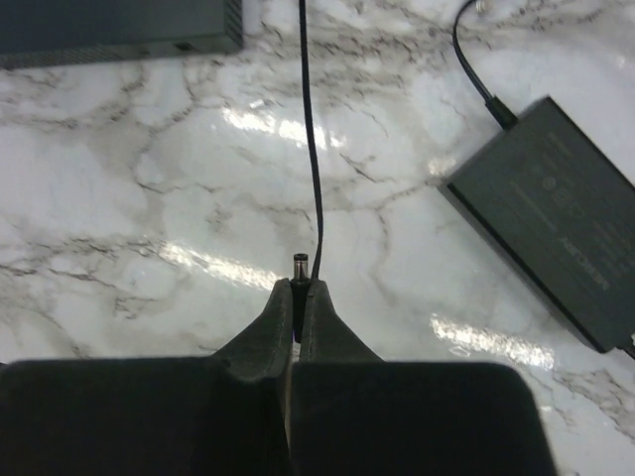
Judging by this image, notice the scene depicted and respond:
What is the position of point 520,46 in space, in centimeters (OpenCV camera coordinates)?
(10.2, -9.9, 19.7)

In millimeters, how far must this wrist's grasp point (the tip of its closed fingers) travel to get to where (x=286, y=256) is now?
80

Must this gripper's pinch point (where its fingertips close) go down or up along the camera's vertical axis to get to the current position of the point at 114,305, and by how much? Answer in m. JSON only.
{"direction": "down", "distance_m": 0.023}

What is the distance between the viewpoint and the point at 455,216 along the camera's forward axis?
0.689ft

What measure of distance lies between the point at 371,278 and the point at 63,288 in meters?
0.20

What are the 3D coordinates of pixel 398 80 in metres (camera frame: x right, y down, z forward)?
(0.042, -0.085, 0.207)

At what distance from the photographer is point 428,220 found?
0.21 m

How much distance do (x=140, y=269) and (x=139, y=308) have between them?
0.03 m

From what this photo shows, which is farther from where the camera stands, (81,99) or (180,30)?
(81,99)

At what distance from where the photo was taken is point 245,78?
21.9cm

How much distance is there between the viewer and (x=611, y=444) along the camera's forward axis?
21.1 centimetres

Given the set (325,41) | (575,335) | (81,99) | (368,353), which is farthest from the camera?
(81,99)

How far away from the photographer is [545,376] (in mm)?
212

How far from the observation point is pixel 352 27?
0.21 m

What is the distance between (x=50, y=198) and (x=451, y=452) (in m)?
0.29

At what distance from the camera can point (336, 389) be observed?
32 millimetres

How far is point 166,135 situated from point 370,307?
157 millimetres

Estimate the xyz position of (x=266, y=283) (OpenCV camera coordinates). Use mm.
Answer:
(-32, 25, 231)

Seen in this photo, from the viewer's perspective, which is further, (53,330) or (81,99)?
(53,330)

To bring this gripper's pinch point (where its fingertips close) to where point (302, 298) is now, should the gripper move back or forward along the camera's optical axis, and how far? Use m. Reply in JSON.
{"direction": "back", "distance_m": 0.025}

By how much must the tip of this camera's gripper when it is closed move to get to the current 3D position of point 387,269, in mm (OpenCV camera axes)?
(44, -3, 70)

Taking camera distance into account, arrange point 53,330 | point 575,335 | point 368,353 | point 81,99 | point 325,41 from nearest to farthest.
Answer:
point 368,353 → point 575,335 → point 325,41 → point 81,99 → point 53,330

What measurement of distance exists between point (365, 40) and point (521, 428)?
21.6 centimetres

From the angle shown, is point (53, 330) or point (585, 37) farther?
point (53, 330)

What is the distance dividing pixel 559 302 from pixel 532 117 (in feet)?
0.27

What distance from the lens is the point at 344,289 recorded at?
0.22 m

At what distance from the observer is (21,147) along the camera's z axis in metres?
0.25
